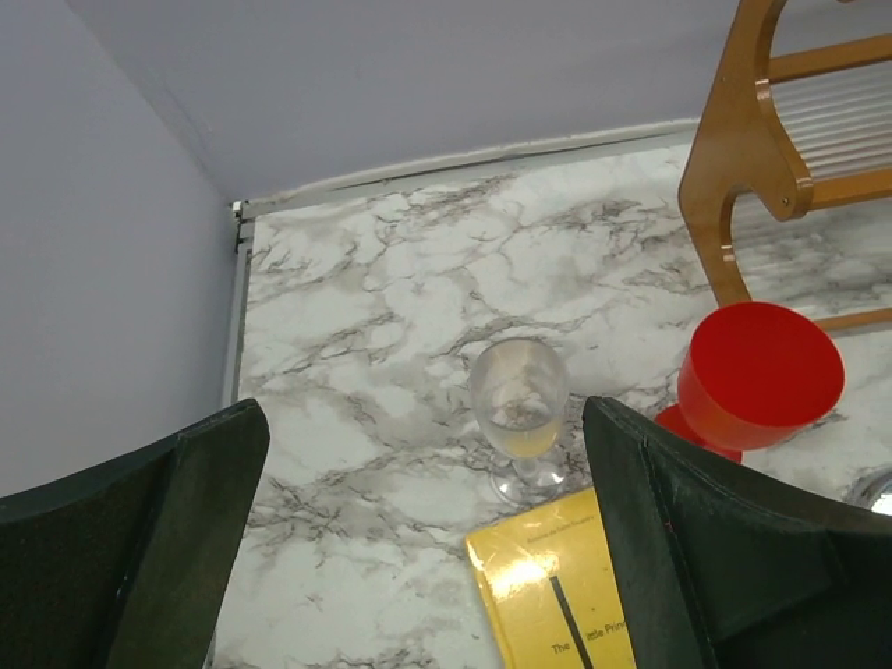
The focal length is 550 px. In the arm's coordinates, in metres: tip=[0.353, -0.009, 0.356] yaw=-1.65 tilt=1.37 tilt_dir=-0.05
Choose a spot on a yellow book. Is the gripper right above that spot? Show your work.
Yellow book: at (544, 570)
Where the gripper would land: (498, 557)
Offset right in the picture ≈ 0.036 m
Offset up in the picture ≈ -0.011 m
Picture right, in the arm's axes = (cos(yaw), sin(yaw)) = (cos(-1.65), sin(-1.65)) = (-0.079, -0.997)
Picture up, in the arm's axes = (-sin(yaw), cos(yaw)) = (0.997, -0.079)
Move = offset right × picture right + offset up × picture up = 0.036 × (-0.079, -0.997) + (-0.011) × (0.997, -0.079) = (-0.014, -0.035) m
Goal = tip + move = (0.353, -0.009) + (-0.014, -0.035) = (0.339, -0.044) m
Length of the move = √((-0.014)² + (-0.035)²) = 0.038 m
Lined up (within 0.02 m)? 0.038 ≥ 0.02, so no
